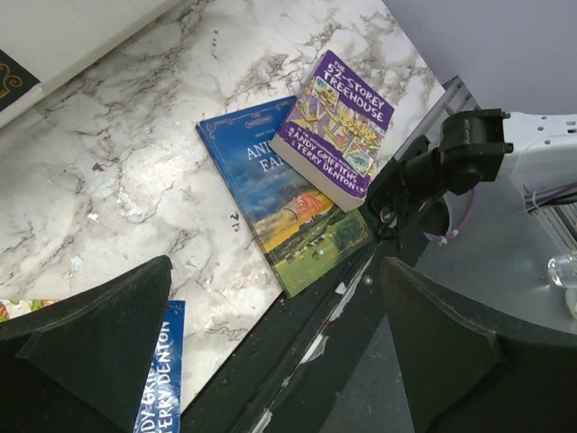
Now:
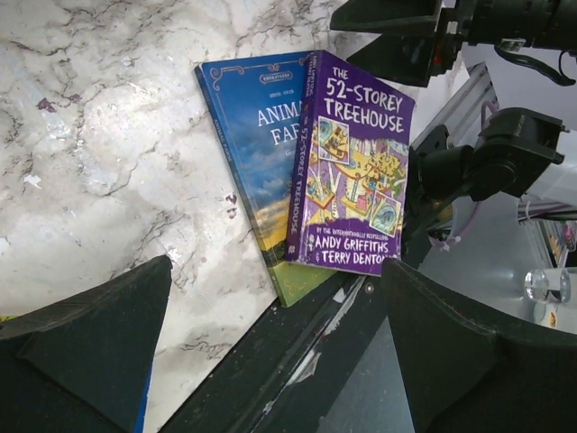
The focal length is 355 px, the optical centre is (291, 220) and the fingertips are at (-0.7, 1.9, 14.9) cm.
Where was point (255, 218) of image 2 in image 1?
[255, 228]
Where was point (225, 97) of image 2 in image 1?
[220, 143]
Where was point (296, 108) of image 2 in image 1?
[278, 142]
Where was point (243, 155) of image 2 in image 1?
[239, 182]
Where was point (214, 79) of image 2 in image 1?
[210, 131]
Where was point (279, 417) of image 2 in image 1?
[297, 390]
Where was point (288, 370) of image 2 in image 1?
[300, 351]
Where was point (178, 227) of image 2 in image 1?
[196, 241]
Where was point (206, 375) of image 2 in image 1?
[229, 354]
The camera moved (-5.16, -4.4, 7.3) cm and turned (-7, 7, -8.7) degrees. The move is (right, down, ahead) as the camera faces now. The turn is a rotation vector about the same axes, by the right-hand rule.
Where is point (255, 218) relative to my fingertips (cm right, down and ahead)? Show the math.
In image 1: (255, 228)
Lens distortion: small
Without the rotation = (255, 228) rotated by (7, -7, 8.7) degrees = (213, 175)
Shift in y = 175 - 218 = -43 px
Pixels from centre = 175 - 220 = -45 px
Depth = (focal length · move down - pixels from centre · move ahead) / shift = (355 · (-4.4) - (-45) · 7.3) / (-43) = (-1562 - (-328.5)) / (-43) = -1233.5 / (-43) = 28.7 cm
Right of the camera = (x - centre x) · depth / focal length = (255 - 291) · 28.7 / 355 = -2.9 cm
Down from the camera = (y - centre y) · depth / focal length = (218 - 220) · 28.7 / 355 = -0.2 cm
Offset = (right, down, depth) - fingertips = (-2.9, -0.2, 28.7) - (-0.7, 1.9, 14.9) = (-2.2, -2.1, 13.8) cm
If I closed now, would that point be between the fingertips? no
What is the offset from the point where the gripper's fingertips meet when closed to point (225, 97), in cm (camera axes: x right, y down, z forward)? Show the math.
In image 1: (220, 143)
Lens distortion: small
Without the rotation = (220, 143) rotated by (7, -7, 8.7) degrees = (187, 79)
Shift in x = 187 - 225 = -38 px
Pixels from centre = 187 - 291 = -104 px
Depth = (focal length · move right - pixels from centre · move ahead) / shift = (355 · (-5.16) - (-104) · 7.3) / (-38) = (-1831.8 - (-759.2)) / (-38) = -1072.6 / (-38) = 28.2 cm
Right of the camera = (x - centre x) · depth / focal length = (225 - 291) · 28.2 / 355 = -5.2 cm
Down from the camera = (y - centre y) · depth / focal length = (97 - 220) · 28.2 / 355 = -9.8 cm
Offset = (right, down, depth) - fingertips = (-5.2, -9.8, 28.2) - (-0.7, 1.9, 14.9) = (-4.5, -11.7, 13.3) cm
If I closed now, would that point be between the fingertips? no
